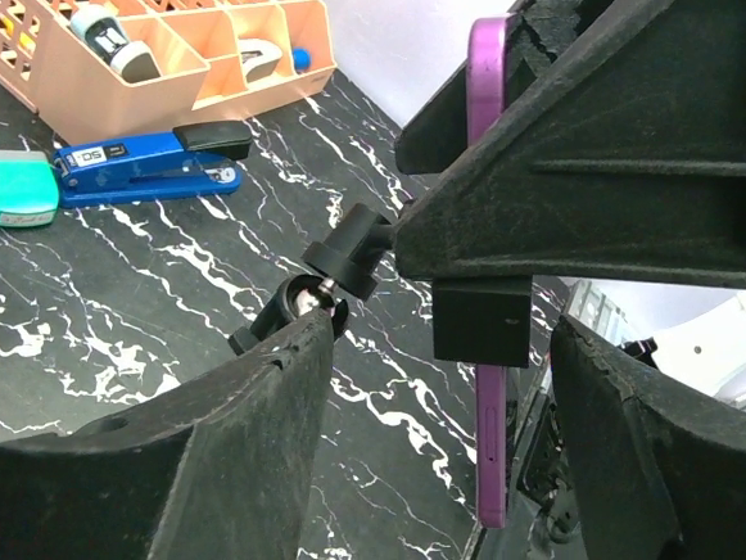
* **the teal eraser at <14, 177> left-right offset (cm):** 28.6 left
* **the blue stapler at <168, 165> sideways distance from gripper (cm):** 21.7 left
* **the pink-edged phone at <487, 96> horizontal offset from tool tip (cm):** 1.0 right
